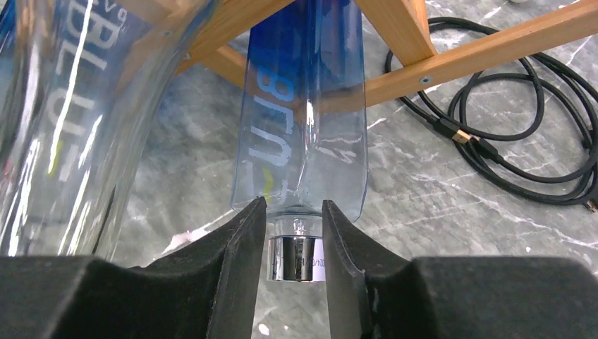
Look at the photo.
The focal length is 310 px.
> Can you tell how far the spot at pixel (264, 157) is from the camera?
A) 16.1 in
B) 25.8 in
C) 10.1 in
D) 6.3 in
D
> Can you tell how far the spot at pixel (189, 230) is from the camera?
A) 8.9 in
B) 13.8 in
A
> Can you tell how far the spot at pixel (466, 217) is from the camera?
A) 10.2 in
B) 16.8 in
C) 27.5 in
A
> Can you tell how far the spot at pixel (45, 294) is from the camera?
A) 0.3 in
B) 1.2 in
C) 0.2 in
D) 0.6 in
B
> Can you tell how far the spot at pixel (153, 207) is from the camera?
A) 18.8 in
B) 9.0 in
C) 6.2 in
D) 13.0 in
B
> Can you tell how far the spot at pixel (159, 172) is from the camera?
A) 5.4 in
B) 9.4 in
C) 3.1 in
B
